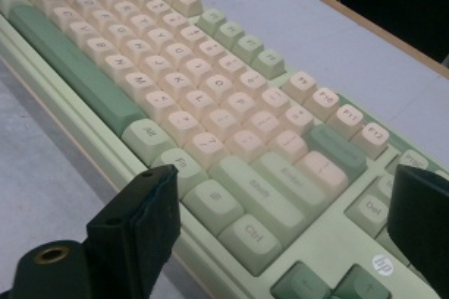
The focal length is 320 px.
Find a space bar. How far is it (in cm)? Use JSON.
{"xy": [103, 96], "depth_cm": 16.1}
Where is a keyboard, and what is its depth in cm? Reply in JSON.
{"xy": [168, 90], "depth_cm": 18.0}
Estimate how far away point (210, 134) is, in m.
0.16
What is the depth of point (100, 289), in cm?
6.9
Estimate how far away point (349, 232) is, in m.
0.15
